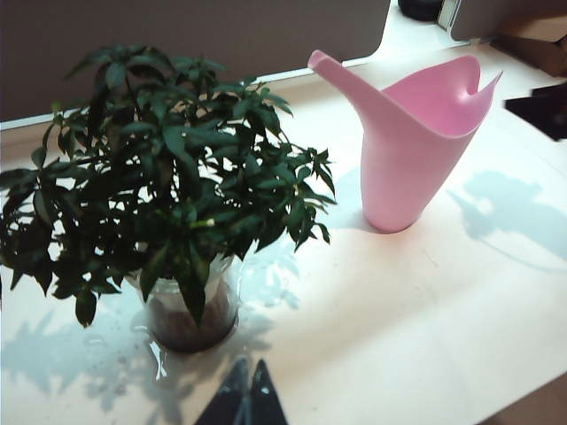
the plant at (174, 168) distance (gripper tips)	0.154 metres
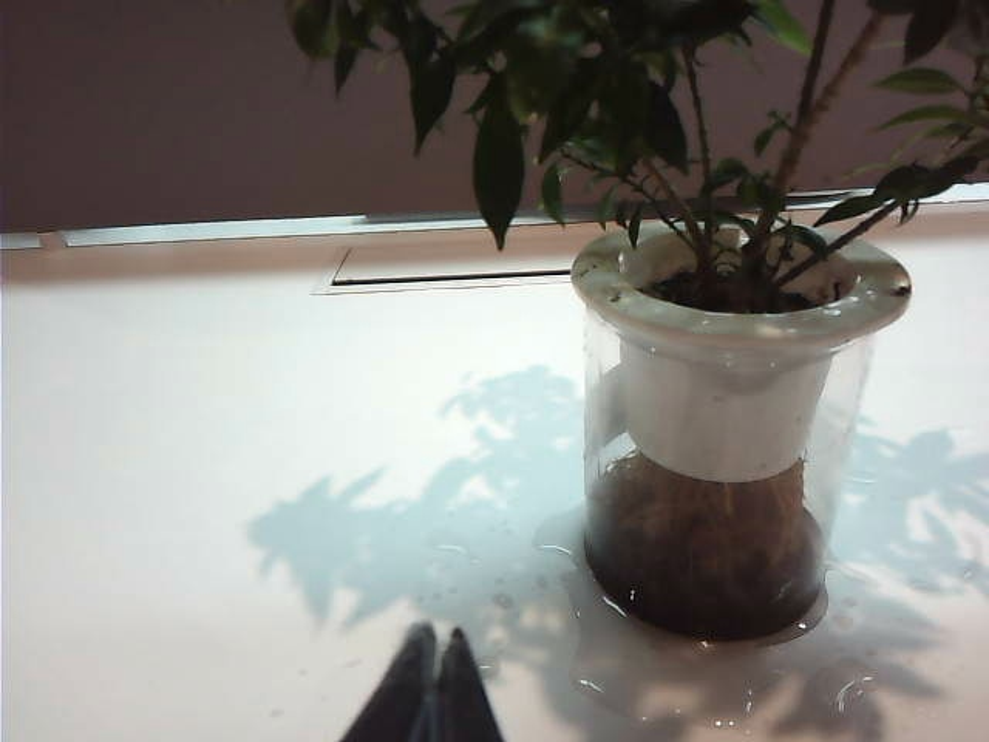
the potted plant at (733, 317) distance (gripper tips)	0.146 metres
